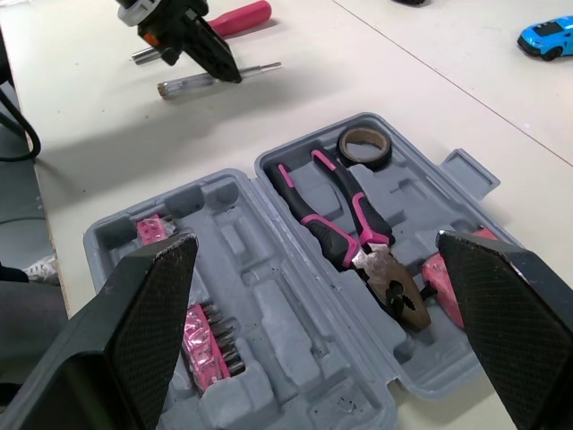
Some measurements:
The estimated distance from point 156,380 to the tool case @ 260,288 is 151 mm.
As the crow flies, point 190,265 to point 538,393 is 83 mm.
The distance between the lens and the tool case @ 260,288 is 221 mm.
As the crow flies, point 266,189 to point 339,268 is 80 mm.
